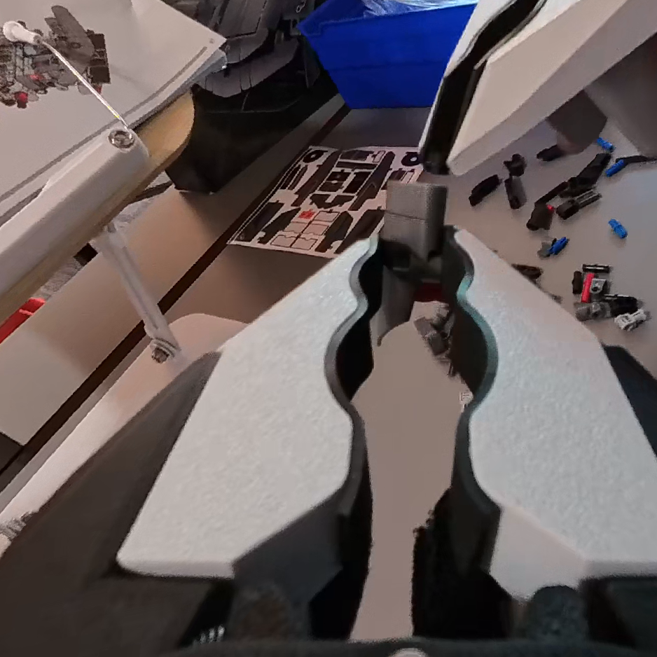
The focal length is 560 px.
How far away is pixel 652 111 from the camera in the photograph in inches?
5.46

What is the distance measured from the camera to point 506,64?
4.89 inches

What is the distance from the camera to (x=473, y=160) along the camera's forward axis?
0.133m

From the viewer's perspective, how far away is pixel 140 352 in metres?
0.488

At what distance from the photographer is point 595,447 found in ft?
0.239

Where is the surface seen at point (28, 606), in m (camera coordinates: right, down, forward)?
(-0.030, 0.028, 0.067)

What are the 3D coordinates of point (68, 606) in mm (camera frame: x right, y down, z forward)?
(-26, 28, 66)

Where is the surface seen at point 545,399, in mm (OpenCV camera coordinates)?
(33, 10, 81)

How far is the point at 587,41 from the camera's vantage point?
0.116 metres

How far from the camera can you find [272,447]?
80mm

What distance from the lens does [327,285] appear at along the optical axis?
0.112 metres

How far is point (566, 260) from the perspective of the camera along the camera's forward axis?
0.352 metres
